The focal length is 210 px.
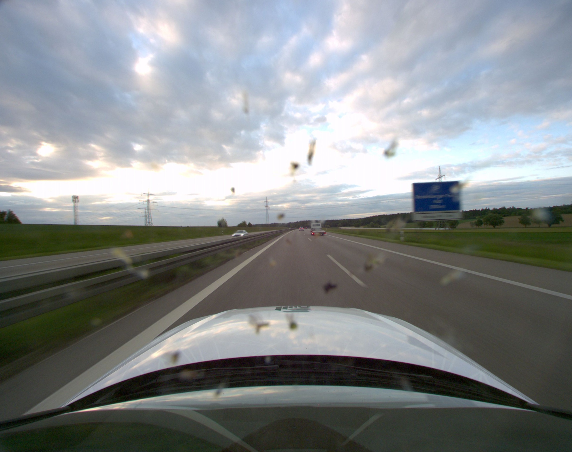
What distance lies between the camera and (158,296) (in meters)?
4.79

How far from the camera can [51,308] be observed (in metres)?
3.06

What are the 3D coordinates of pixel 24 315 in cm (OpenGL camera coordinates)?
(-338, -114, -272)

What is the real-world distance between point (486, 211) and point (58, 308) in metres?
23.3

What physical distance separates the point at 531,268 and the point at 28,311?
1239 cm

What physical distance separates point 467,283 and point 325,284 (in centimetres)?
360

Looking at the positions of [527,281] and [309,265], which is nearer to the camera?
[527,281]

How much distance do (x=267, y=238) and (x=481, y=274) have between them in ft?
72.7

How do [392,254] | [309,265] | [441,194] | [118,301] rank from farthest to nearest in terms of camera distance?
[441,194] > [392,254] > [309,265] > [118,301]

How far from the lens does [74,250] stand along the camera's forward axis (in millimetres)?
19790

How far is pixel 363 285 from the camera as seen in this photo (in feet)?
18.3

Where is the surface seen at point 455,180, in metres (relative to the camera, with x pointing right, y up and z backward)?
(13.83, 3.62, -17.90)

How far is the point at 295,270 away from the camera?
753 centimetres

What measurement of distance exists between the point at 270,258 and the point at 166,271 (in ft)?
17.6

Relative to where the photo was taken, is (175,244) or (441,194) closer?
(441,194)

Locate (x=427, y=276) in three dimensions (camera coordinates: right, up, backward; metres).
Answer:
(4.05, -1.51, -6.29)

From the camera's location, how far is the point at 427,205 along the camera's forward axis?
709 inches

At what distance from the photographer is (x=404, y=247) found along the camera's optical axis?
48.4ft

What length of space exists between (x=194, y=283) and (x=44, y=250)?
69.8 ft

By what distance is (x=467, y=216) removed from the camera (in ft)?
57.6

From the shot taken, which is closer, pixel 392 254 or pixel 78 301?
pixel 78 301

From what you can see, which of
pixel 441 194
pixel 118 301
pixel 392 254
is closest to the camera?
pixel 118 301

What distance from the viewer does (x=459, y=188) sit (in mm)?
17882
